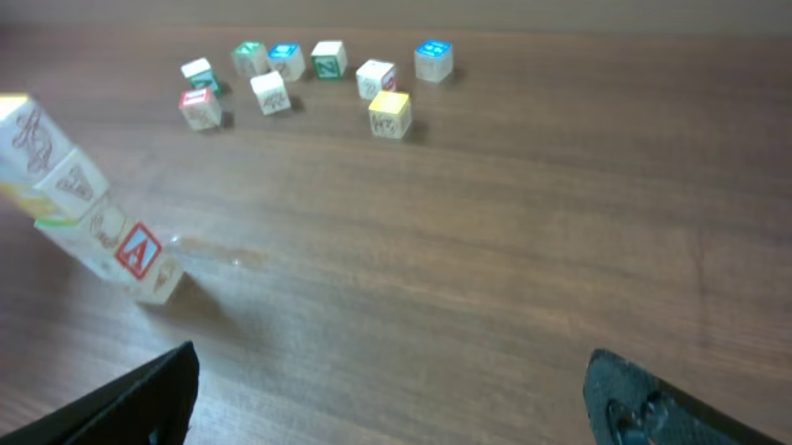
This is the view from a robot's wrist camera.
**Question:** The wooden cube located at (389, 111): how far in front of the fingers, along the direction the hand points? Give it in centimetres. No need to be exact.
**Answer:** 29

**Question:** sideways + vertical offset from gripper axis to the wooden cube located at (389, 111)
Give it in centimetres. No need to be exact. Positive means right and down.
**Answer:** [0, -1]

